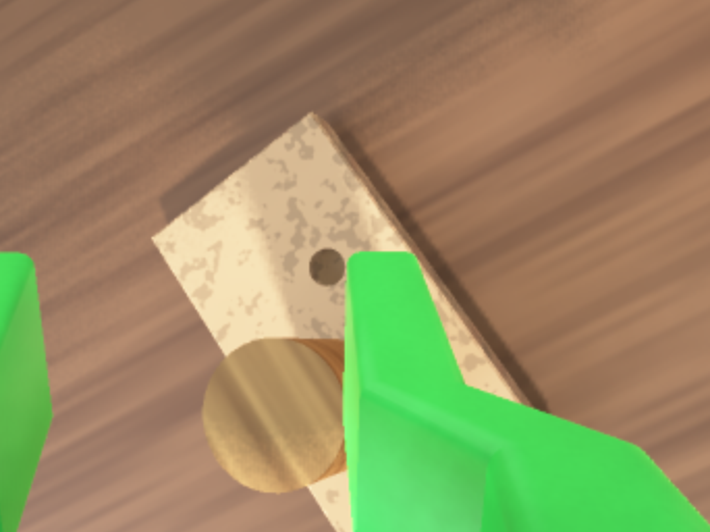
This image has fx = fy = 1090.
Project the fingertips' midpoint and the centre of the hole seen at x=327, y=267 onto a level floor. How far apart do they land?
0.015 m
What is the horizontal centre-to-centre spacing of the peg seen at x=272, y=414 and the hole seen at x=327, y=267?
0.024 m
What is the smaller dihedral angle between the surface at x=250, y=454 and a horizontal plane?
0°
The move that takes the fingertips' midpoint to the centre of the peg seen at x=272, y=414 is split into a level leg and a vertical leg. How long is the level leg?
0.009 m
